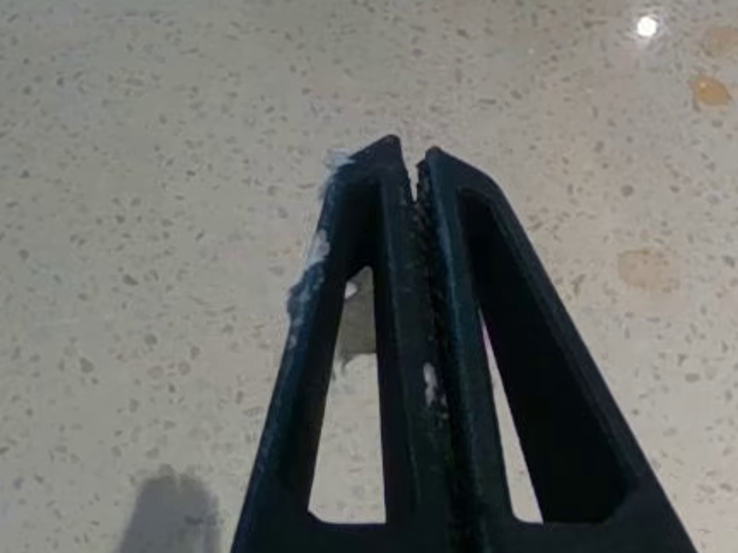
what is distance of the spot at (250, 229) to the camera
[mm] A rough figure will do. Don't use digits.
three hundred seventy-four millimetres
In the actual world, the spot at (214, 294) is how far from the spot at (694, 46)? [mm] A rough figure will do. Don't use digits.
two hundred millimetres
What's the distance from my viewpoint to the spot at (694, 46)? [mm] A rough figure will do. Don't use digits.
four hundred sixteen millimetres
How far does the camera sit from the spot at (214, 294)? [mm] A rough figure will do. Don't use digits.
three hundred sixty-three millimetres
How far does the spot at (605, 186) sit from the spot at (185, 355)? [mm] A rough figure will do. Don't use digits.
one hundred fifty-four millimetres
